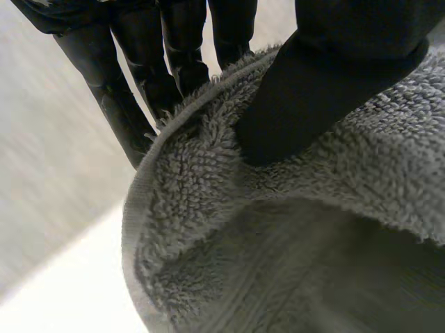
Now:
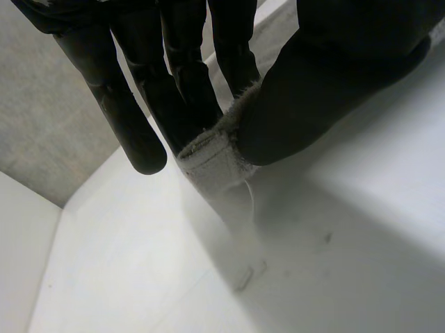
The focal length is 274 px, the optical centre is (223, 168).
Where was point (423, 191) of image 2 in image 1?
out of view
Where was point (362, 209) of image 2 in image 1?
out of view
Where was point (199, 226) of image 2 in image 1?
out of view
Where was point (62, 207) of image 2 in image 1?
out of view
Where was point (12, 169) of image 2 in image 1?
out of view
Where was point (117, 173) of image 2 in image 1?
[19, 300]
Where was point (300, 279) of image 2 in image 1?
out of view
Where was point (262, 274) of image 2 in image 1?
out of view
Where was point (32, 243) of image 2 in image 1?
out of view
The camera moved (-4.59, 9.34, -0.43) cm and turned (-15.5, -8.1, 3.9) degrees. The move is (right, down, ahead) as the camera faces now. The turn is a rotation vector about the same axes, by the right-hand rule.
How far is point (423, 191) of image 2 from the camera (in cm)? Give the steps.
Same point in image 1: out of view, so can't triangulate
Depth by eye ≈ 13.6 cm
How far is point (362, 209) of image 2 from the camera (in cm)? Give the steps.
Same point in image 1: out of view, so can't triangulate
Depth by eye ≈ 14.8 cm
